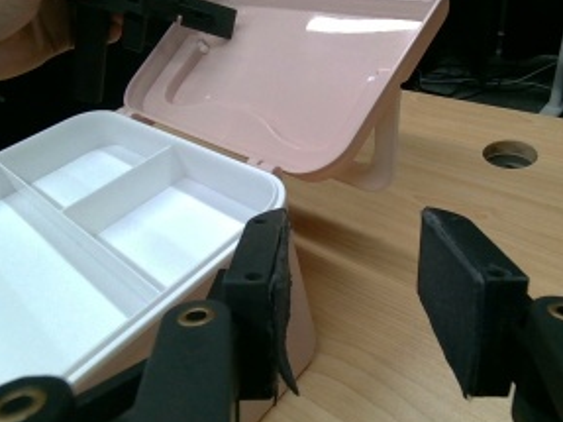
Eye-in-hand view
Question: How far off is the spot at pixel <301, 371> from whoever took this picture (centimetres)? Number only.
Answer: 26.9

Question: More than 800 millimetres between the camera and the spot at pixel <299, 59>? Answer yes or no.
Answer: no

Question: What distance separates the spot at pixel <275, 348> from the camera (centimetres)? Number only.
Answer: 7.5

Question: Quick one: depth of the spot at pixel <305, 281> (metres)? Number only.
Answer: 0.331

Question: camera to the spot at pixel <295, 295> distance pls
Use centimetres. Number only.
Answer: 24.1

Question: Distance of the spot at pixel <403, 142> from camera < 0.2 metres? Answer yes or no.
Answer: no

